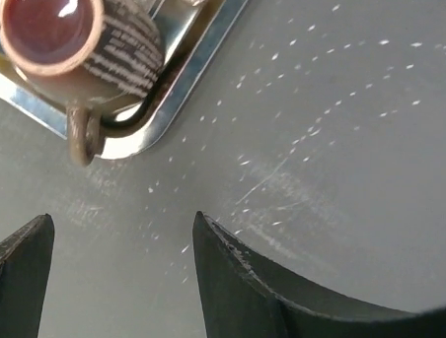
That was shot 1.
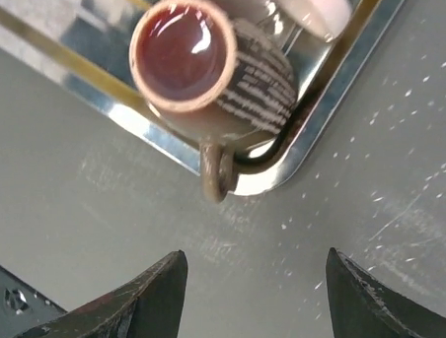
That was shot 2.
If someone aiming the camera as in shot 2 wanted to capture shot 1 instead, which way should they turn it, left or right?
Right

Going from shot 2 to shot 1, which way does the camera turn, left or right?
Right

